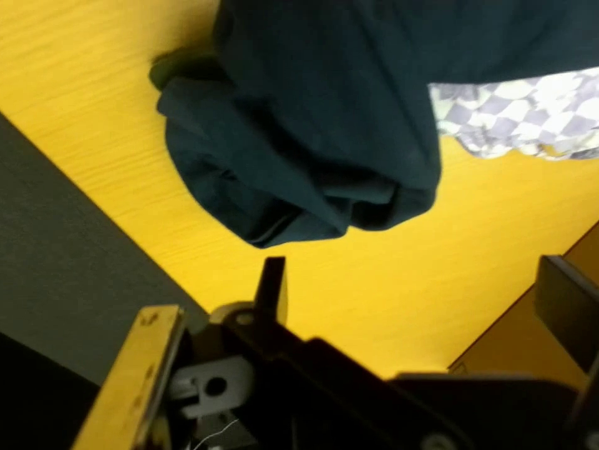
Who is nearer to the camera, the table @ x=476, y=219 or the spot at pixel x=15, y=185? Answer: the table @ x=476, y=219
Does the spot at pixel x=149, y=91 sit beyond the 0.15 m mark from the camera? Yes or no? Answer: yes
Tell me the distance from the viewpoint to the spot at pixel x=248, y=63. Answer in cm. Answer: approx. 24.0 cm
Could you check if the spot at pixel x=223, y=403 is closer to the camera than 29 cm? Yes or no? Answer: yes
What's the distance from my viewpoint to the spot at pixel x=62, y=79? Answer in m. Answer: approx. 0.311 m
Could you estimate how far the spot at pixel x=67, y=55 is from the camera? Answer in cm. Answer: approx. 29.9 cm
